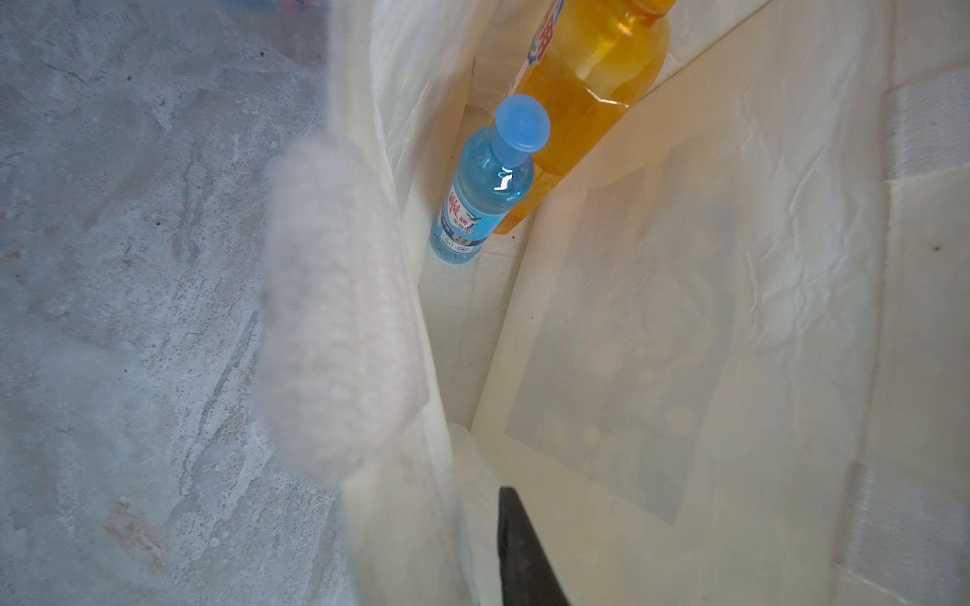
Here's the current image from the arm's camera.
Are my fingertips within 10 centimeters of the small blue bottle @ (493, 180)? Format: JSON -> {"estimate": false}
